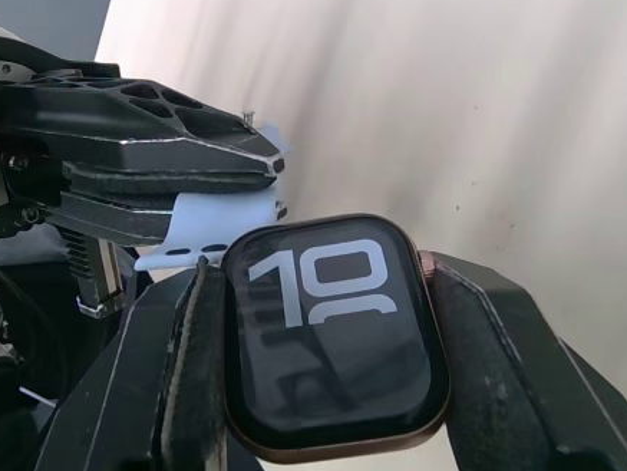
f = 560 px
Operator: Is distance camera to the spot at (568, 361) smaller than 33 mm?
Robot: no
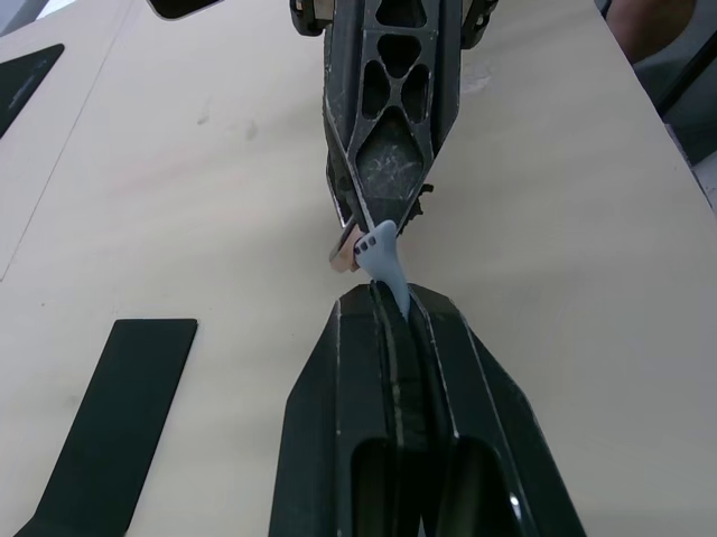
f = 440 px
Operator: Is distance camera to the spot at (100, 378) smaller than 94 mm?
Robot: no
